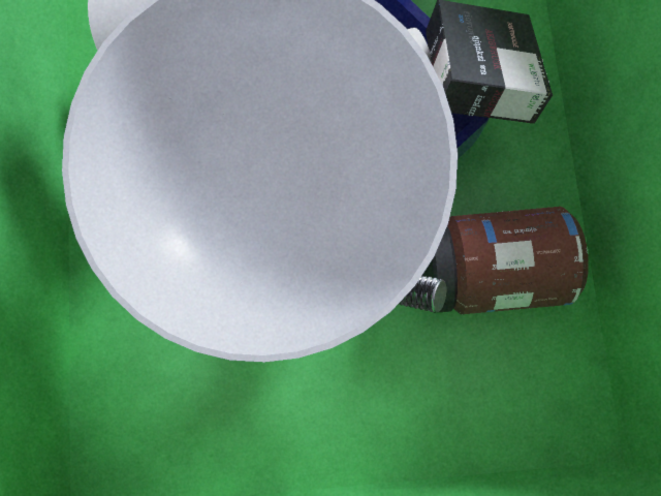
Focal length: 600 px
- Give the depth of the jar at pixel 511,260 relative to the camera. (in cm) Answer in a sentence.
- The jar at pixel 511,260 appears at a camera distance of 38.1 centimetres.
- Kindly provide the distance between the box at pixel 488,62 and the jar at pixel 511,260. (in cm) Answer in a sentence.
- Measured point to point, the box at pixel 488,62 and the jar at pixel 511,260 are 12.5 centimetres apart.
- which is nearer, point 147,396 or the bowl at pixel 259,171
Answer in a sentence.
- Looking at point 147,396 and the bowl at pixel 259,171, what sits nearer the lens is the bowl at pixel 259,171.
- How far away from the viewer does the box at pixel 488,62 sit? (in cm) Answer in a sentence.
- In this image, the depth of the box at pixel 488,62 is roughly 37.4 centimetres.
- What's the distance to point 143,428 from the camera position? (in cm) Tell me briefly.
- The camera's distance to point 143,428 comes out to 43.5 centimetres.
- Under 20 centimetres from the camera, point 112,369? Yes or no?
- No
- Any idea how far point 147,396 is from the bowl at pixel 259,171? (in cm) Answer in a sentence.
- In the real scene, point 147,396 and the bowl at pixel 259,171 are separated by 20.5 centimetres, point to point.
- Taking 40 centimetres as the threshold, is point 82,179 beyond it from the camera? Yes or no?
- No
